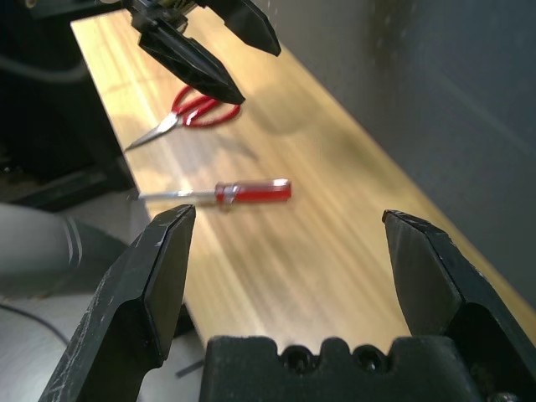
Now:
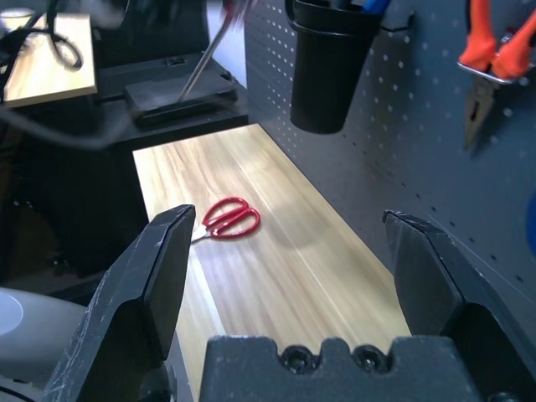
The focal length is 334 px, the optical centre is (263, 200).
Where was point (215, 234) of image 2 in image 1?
[188, 122]
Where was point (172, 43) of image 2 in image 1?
out of view
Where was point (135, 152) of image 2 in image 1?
[74, 24]
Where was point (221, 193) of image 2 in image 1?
hidden
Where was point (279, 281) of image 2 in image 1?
[268, 173]
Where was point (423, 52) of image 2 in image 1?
out of view
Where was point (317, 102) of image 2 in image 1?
out of view
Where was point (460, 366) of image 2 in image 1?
on the gripper
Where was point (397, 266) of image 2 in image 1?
on the gripper
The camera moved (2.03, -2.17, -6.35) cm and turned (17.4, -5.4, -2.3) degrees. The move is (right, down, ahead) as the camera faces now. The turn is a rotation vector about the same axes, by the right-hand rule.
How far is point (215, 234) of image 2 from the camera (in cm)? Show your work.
In image 1: (188, 122)
Lens distortion: small
Without the rotation = (188, 122) rotated by (-17.4, 5.4, 2.3) degrees = (223, 223)
Shift in y = 223 - 234 = -11 px
Pixels from centre = 223 - 200 = 23 px
Depth = (focal length * move down - pixels from centre * move ahead) / shift = (334 * (-2.17) - 23 * (-6.35)) / (-11) = (-724.78 - (-146.05)) / (-11) = -578.73 / (-11) = 52.6 cm
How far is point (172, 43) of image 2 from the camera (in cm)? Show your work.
In image 1: out of view, so can't triangulate
Depth: about 156.2 cm
